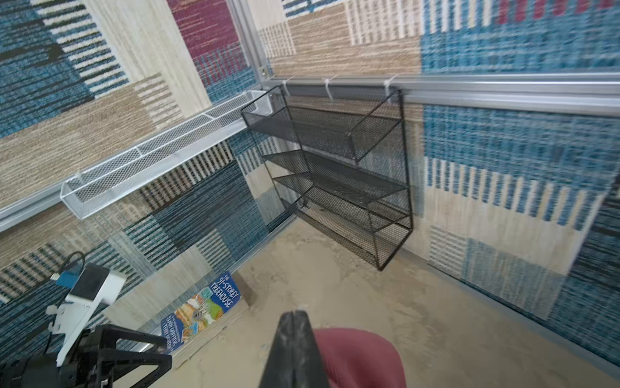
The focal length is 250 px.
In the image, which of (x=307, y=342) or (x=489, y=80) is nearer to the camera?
(x=307, y=342)

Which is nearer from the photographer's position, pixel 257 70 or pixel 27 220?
pixel 27 220

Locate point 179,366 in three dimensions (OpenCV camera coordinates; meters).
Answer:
(-0.291, 0.356, 0.541)

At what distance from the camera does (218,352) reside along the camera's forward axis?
54.5cm

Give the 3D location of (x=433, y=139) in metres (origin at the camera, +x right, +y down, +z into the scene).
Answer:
(0.208, -0.086, 0.435)

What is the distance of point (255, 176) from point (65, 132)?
1.438 ft

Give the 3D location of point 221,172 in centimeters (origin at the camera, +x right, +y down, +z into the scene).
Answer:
(-25.0, -5.7, 67.6)

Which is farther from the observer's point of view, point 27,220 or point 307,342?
point 27,220

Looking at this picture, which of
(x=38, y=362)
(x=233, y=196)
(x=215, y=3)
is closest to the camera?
(x=38, y=362)

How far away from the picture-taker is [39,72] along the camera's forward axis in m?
0.40

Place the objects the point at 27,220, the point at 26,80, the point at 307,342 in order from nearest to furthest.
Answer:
the point at 307,342
the point at 26,80
the point at 27,220

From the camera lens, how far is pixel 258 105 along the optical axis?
1.971 feet

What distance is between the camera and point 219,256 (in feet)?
2.47

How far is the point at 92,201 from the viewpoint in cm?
45.3

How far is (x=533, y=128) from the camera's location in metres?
0.33

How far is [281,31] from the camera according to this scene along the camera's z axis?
53.1cm

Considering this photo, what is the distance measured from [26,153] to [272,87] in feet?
1.64

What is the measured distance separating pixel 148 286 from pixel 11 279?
0.25m

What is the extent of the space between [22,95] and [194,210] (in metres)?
0.38

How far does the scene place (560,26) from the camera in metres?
0.26

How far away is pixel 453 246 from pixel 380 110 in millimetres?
306

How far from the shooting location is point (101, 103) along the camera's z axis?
18.18 inches

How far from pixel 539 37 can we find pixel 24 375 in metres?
0.62
